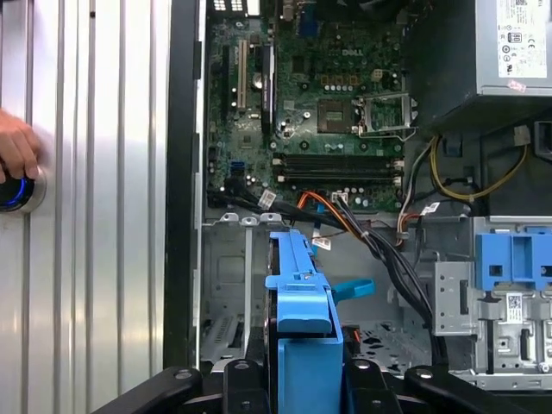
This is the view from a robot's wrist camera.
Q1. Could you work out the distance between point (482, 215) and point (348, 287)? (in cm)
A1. 26.9 centimetres

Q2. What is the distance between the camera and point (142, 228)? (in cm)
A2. 43.9 centimetres

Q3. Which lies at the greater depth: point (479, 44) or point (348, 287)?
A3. Point (479, 44)

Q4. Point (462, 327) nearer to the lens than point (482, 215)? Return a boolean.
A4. True

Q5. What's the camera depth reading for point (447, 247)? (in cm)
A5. 32.6 centimetres

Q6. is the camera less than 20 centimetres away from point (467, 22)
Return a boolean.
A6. False

